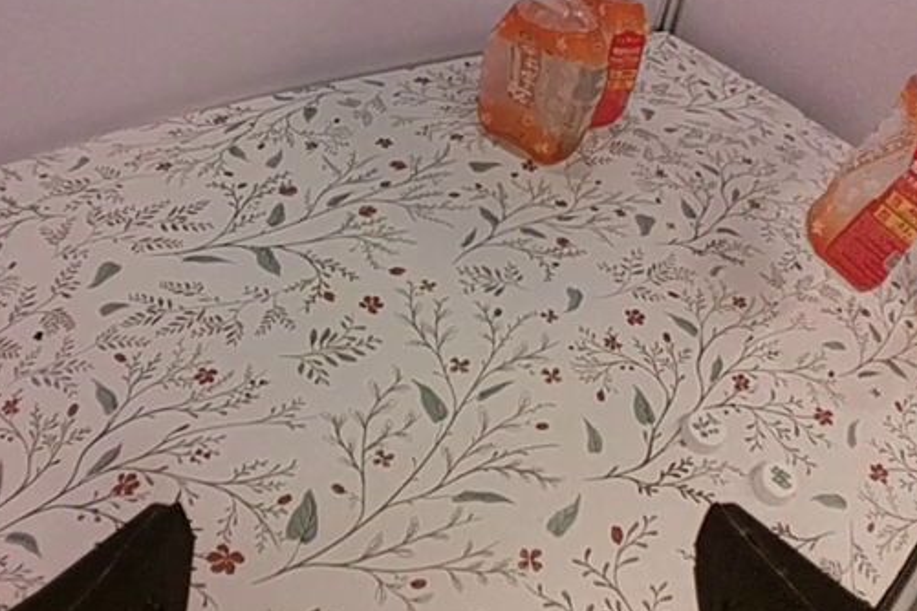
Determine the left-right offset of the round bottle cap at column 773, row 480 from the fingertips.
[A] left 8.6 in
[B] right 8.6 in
B
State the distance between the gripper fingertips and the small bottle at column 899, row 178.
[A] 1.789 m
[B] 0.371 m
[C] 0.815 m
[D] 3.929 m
B
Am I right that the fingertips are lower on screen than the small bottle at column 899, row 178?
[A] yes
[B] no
A
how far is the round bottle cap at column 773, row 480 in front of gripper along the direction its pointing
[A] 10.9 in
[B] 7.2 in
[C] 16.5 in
B
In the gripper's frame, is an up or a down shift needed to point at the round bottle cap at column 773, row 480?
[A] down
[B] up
A
